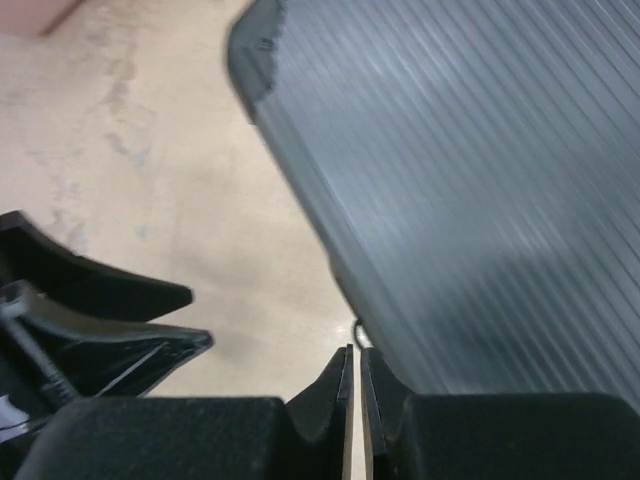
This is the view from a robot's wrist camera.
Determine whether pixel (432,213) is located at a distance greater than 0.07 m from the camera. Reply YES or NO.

YES

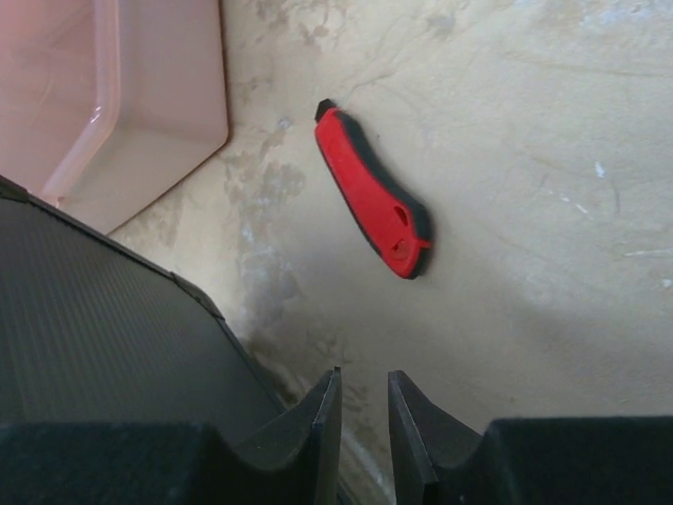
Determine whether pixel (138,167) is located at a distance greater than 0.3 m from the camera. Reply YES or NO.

YES

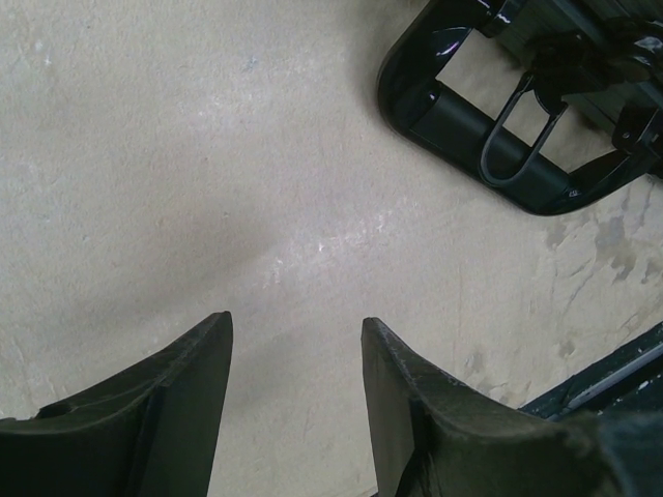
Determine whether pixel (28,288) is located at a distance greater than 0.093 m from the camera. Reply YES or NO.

YES

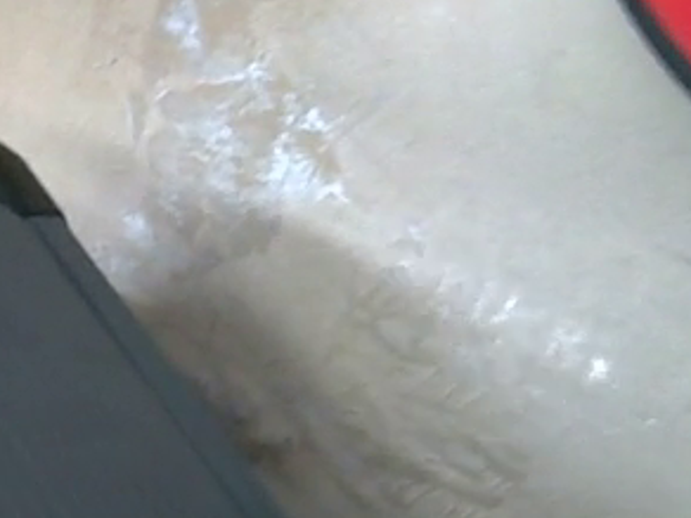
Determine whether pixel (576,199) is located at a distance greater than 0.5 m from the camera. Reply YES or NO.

NO

